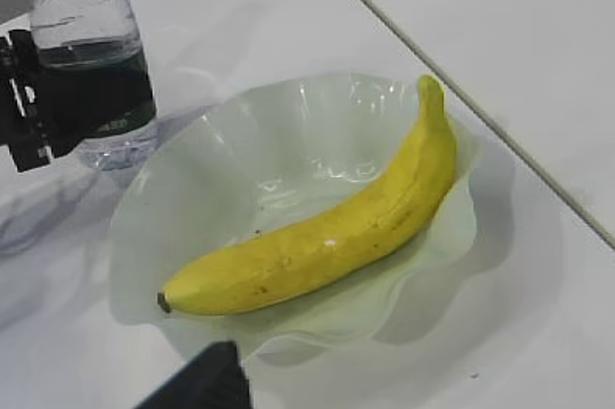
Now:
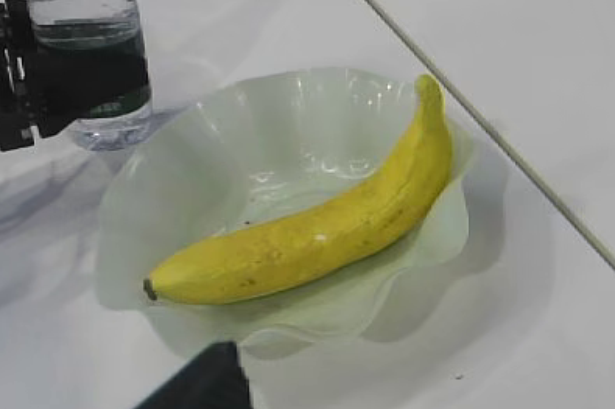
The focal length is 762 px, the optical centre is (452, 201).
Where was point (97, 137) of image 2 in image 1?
[107, 157]
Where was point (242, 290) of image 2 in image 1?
[254, 298]
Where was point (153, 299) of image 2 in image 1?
[167, 312]
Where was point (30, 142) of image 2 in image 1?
[46, 161]
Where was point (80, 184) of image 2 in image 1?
[89, 201]
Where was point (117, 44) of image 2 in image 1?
[120, 62]
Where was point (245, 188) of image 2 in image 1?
[253, 198]
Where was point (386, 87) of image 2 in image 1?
[389, 90]
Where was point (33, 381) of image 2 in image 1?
[53, 399]
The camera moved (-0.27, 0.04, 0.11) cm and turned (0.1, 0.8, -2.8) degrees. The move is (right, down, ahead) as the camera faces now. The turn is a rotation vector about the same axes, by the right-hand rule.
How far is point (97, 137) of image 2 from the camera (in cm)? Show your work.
In image 1: (107, 157)
Lens distortion: small
Without the rotation = (107, 157) rotated by (-0.1, -0.8, 2.8) degrees = (97, 141)
Disparity in y = 141 - 137 = 4 px, too small to triangulate
Depth: about 53.0 cm
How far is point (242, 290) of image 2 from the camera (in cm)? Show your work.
In image 1: (254, 298)
Lens distortion: small
Without the rotation = (254, 298) rotated by (-0.1, -0.8, 2.8) degrees = (238, 290)
Disparity in x = 238 - 242 = -4 px, too small to triangulate
Depth: about 43.9 cm
